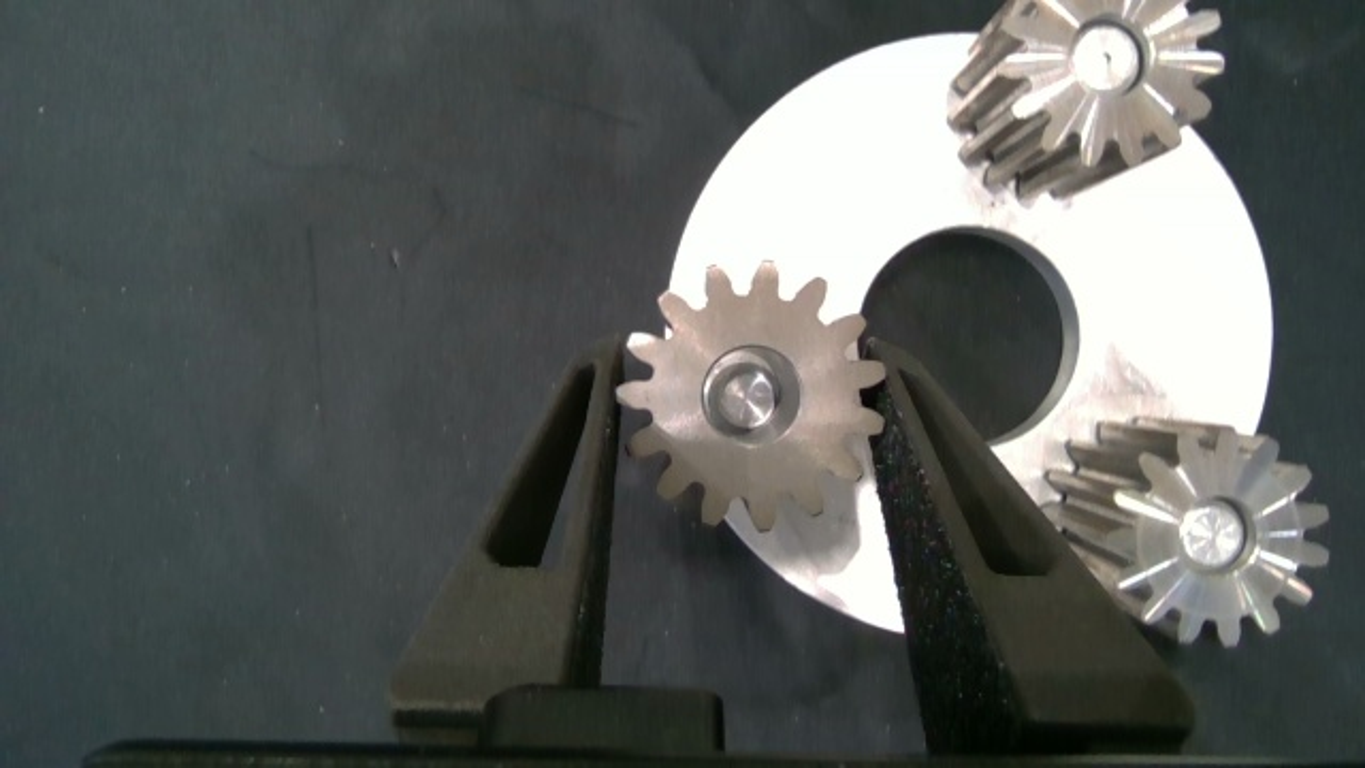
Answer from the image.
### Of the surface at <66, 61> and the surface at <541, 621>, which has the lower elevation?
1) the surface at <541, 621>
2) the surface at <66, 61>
2) the surface at <66, 61>

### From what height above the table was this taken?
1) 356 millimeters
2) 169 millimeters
2) 169 millimeters

